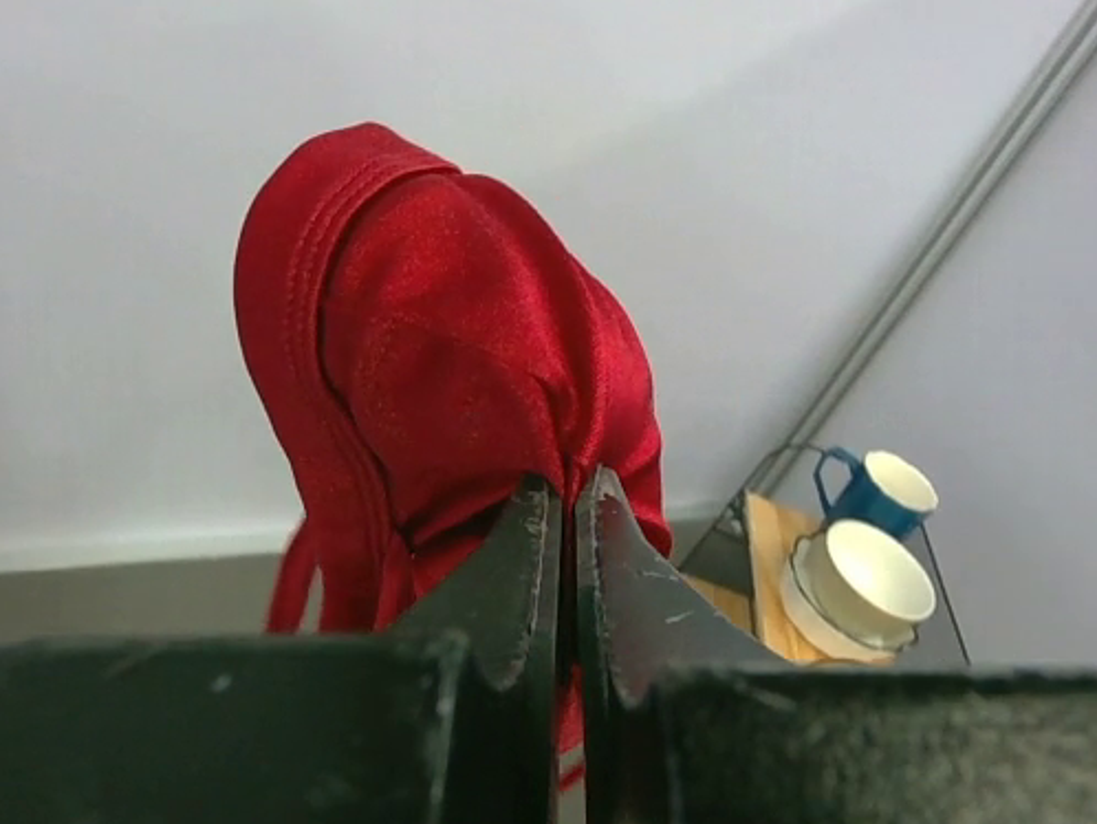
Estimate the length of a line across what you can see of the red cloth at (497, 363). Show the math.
Physical size ≈ 6.6 cm
Edge pixels: (259, 387), (642, 349)
Size in pixels = √((642 − 259)² + (387 − 349)²) = 385 px
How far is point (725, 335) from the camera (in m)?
0.995
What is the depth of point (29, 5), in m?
0.517
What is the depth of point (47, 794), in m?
0.031
